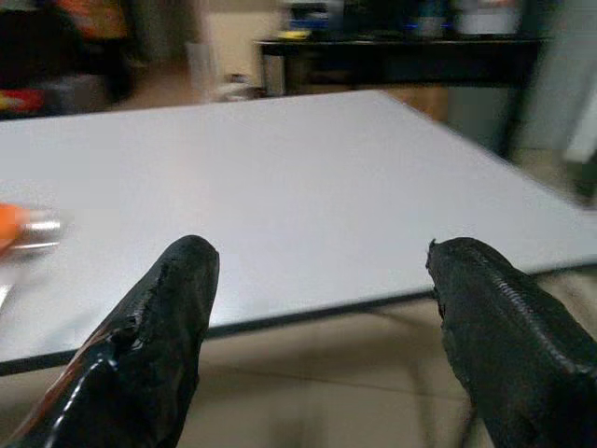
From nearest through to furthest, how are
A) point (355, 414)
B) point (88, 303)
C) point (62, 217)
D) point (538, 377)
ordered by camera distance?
point (538, 377) → point (88, 303) → point (62, 217) → point (355, 414)

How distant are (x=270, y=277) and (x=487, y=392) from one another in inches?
9.60

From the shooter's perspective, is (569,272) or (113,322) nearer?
(113,322)

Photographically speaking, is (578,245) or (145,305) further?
(578,245)

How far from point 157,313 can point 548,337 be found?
0.217ft

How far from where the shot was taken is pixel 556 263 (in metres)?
0.32

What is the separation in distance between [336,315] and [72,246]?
24.8 centimetres

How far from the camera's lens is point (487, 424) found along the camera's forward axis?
0.245 feet

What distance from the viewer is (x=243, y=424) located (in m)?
0.86

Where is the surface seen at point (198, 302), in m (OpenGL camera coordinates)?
(-0.022, -0.018, -0.085)

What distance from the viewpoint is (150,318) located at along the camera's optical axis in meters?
0.07

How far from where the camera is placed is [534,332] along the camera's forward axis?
63 mm

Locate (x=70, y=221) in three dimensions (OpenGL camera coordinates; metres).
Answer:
(-0.230, 0.001, -0.384)

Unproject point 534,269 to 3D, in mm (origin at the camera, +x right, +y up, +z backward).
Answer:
(197, -39, -315)

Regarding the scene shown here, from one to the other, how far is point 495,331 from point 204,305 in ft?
0.20

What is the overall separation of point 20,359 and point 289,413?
2.434 ft

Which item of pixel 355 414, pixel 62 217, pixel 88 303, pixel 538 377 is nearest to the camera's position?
pixel 538 377

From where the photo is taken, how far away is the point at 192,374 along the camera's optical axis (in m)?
0.08

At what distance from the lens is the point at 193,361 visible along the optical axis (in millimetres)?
79

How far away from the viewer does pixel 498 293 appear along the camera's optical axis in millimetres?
72

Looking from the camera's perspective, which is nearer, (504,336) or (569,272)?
(504,336)

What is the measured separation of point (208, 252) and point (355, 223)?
29.2cm

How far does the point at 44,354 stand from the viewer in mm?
250
